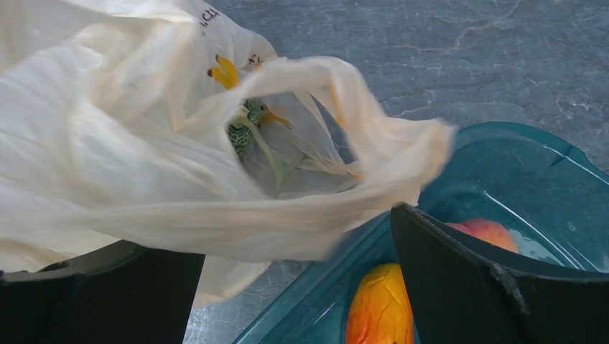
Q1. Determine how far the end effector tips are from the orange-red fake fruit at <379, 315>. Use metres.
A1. 0.149 metres

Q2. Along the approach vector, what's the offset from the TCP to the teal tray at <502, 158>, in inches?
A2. 4.0 inches

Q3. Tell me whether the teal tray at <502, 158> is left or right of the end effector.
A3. right

